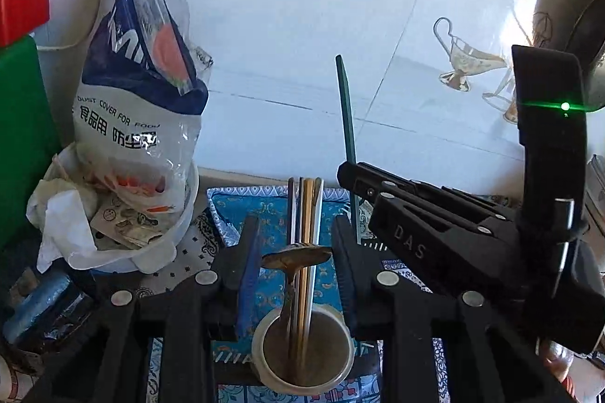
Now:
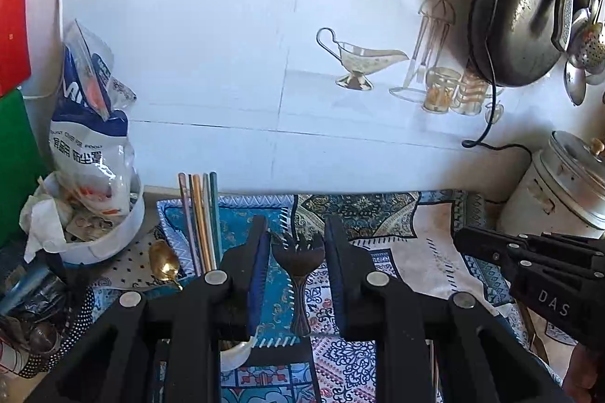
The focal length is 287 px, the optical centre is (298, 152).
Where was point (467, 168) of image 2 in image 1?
[519, 178]
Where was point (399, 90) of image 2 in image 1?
[490, 96]
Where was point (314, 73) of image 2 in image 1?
[421, 64]
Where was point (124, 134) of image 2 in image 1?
[196, 112]
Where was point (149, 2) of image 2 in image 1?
out of view
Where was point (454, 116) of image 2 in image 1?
hidden
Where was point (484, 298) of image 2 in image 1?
hidden
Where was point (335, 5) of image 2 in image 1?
out of view
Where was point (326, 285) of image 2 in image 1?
hidden
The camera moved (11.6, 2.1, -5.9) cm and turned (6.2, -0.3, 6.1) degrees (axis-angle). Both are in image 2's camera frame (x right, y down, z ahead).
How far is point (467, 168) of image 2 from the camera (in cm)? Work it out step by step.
Match in image 1: (519, 178)
Lens distortion: too large to triangulate
Depth ~ 50.5 cm
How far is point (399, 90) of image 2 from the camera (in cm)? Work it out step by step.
Match in image 1: (490, 96)
Lens distortion: too large to triangulate
Depth ~ 39.9 cm
